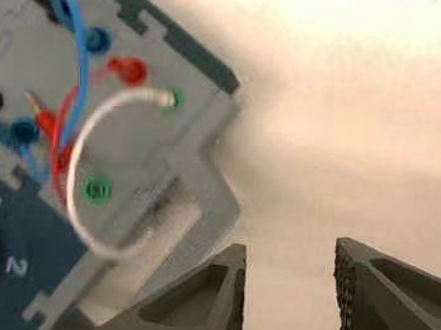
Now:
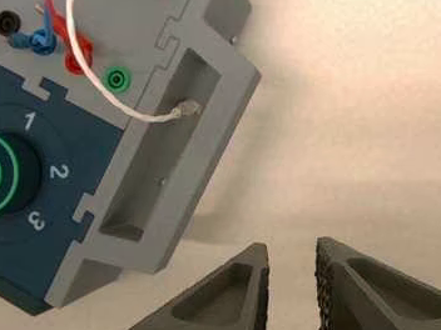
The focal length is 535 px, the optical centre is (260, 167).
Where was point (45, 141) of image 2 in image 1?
[8, 233]
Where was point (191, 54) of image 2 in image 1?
[177, 182]
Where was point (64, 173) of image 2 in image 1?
[22, 268]
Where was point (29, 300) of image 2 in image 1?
out of view
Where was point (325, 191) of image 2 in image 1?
[270, 297]
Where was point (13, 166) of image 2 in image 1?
out of view
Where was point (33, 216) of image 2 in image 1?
out of view
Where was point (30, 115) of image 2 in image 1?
out of view
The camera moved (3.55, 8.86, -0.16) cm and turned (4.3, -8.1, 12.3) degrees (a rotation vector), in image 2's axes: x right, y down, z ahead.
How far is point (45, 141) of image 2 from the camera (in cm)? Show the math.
Match in image 1: (8, 233)
Lens distortion: small
Corrected for the turn = (8, 233) rotated by (-4.3, 8.1, -12.3) degrees = (115, 312)
Parallax in y = 312 - 141 = 171 px
Pixels from centre = 312 - 167 = 145 px
Depth = (focal length * move down - pixels from centre * move ahead) / parallax = (535 * 8.86 - 145 * (-0.16)) / 171 = (4740.1 - (-23.2)) / 171 = 4763.3 / 171 = 27.9 cm
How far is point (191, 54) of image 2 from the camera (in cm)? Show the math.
Match in image 1: (177, 182)
Lens distortion: small
Corrected for the turn = (177, 182) rotated by (-4.3, 8.1, -12.3) degrees = (262, 231)
Parallax in y = 231 - 54 = 177 px
Pixels from centre = 231 - 167 = 64 px
Depth = (focal length * move down - pixels from centre * move ahead) / parallax = (535 * 8.86 - 64 * (-0.16)) / 177 = (4740.1 - (-10.24)) / 177 = 4750.34 / 177 = 26.8 cm
